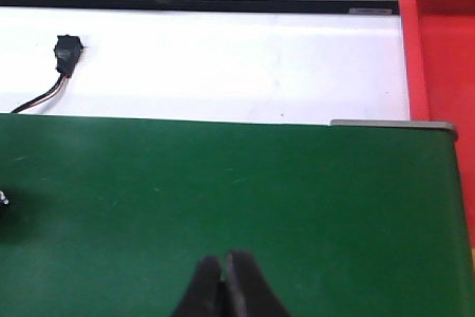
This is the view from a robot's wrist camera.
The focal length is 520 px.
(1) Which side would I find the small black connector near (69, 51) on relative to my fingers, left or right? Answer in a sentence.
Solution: The lateral correction needed for the small black connector near (69, 51) is to the left.
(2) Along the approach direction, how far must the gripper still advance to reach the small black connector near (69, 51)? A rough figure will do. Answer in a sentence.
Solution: Ignoring sideways offset, the small black connector near (69, 51) is ahead of the fingertips along the gripper's pointing direction by 37 cm.
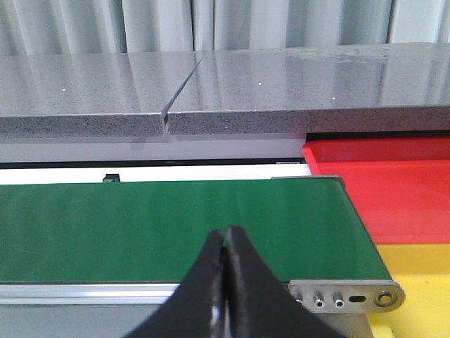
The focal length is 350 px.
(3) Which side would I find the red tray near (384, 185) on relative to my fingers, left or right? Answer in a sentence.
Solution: The lateral correction needed for the red tray near (384, 185) is to the right.
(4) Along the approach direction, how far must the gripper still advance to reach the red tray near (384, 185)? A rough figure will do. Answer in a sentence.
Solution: Ignoring sideways offset, the red tray near (384, 185) is ahead of the fingertips along the gripper's pointing direction by 35 cm.
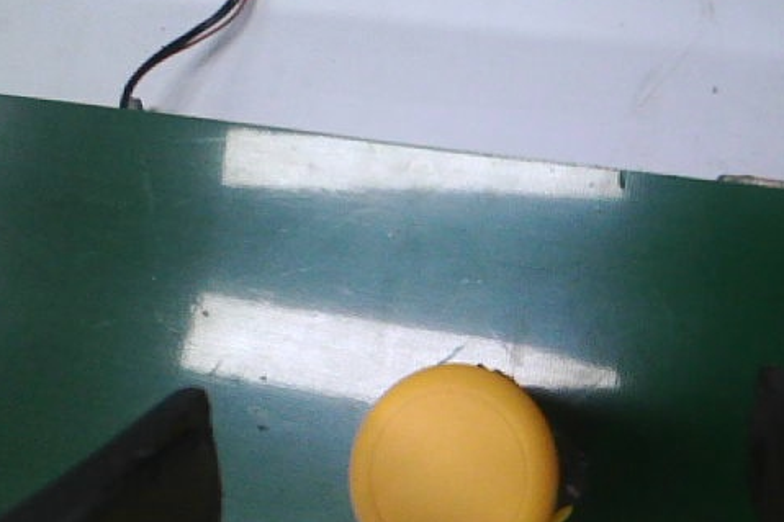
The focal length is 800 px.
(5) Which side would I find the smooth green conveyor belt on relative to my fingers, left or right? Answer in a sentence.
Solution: The lateral correction needed for the smooth green conveyor belt is to the left.
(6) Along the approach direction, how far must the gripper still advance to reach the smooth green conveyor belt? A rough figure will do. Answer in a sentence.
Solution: Ignoring sideways offset, the smooth green conveyor belt is ahead of the fingertips along the gripper's pointing direction by 13 cm.
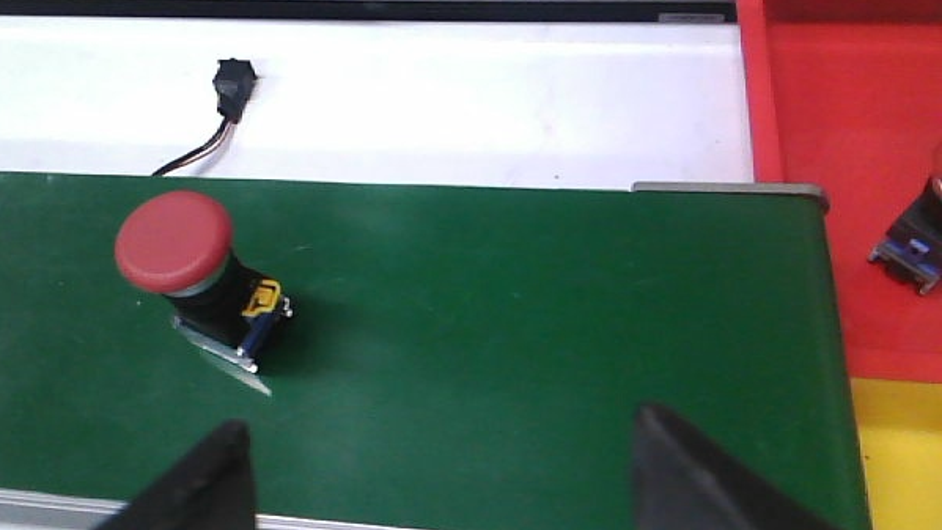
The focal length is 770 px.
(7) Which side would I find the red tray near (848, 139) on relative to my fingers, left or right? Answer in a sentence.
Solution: The lateral correction needed for the red tray near (848, 139) is to the right.
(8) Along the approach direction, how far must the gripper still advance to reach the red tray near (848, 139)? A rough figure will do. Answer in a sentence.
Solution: Ignoring sideways offset, the red tray near (848, 139) is ahead of the fingertips along the gripper's pointing direction by 31 cm.
